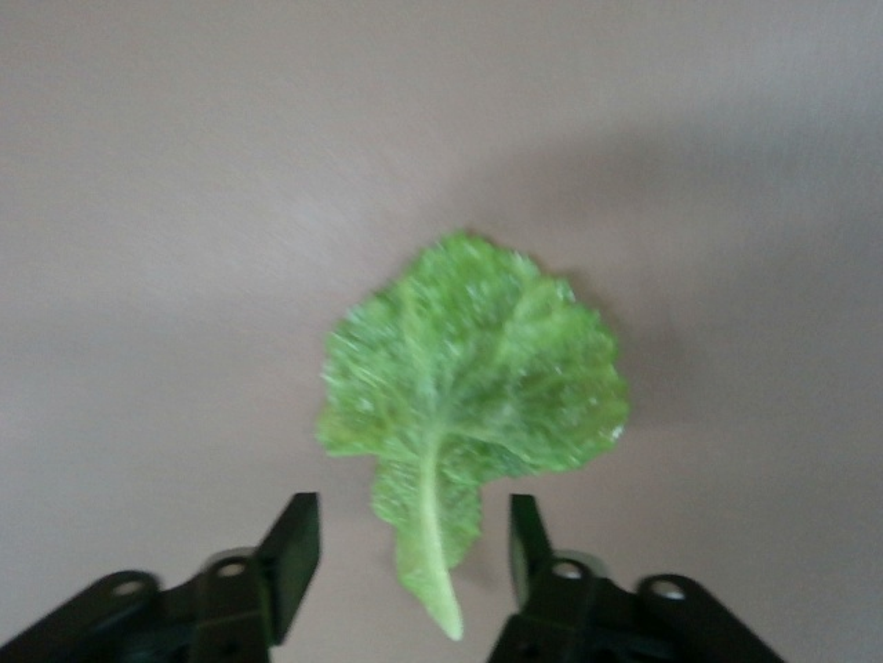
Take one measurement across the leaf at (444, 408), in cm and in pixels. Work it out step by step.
True span: about 10.5 cm
Edge pixels: (337, 323), (526, 473)
Span in the image = sqrt((526 - 337)^2 + (473 - 323)^2) = 241 px
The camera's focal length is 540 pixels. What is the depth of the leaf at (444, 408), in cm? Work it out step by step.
Depth = focal length * true span / span in the image = 540 * 10.5 / 241 = 23.5 cm
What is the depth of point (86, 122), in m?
0.23
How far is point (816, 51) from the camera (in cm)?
19.3
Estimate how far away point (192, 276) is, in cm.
23.8
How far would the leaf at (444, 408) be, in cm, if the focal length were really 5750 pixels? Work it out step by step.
Depth = focal length * true span / span in the image = 5750 * 10.5 / 241 = 250.5 cm
